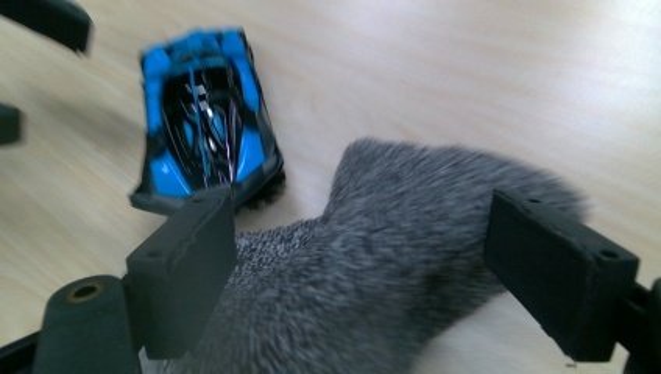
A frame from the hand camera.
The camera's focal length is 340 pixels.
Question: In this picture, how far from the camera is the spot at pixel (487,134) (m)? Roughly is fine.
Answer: about 0.19 meters

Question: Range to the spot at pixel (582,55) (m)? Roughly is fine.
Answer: about 0.22 meters

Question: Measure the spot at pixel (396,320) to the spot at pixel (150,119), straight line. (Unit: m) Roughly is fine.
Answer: about 0.16 meters

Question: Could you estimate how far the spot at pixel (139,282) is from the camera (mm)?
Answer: about 59 millimeters

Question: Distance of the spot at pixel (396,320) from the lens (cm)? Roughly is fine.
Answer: about 12 centimeters

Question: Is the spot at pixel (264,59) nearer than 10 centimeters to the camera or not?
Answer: no

